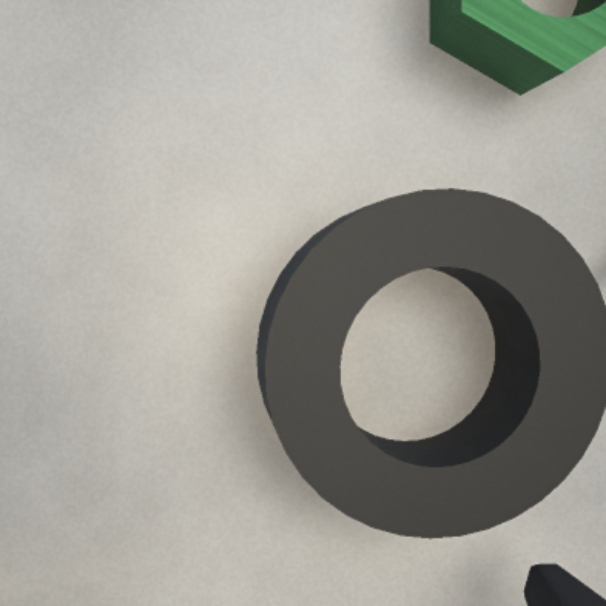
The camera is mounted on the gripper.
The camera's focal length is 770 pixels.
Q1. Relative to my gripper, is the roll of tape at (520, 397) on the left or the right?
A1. right

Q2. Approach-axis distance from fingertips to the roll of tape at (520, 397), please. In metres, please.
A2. 0.013 metres

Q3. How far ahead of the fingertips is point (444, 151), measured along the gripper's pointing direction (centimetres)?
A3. 4.4 centimetres

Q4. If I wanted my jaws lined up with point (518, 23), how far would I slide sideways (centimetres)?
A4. right 4.3 centimetres

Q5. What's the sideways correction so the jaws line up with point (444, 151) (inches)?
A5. right 1.5 inches

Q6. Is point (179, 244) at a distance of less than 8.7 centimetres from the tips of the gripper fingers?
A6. yes

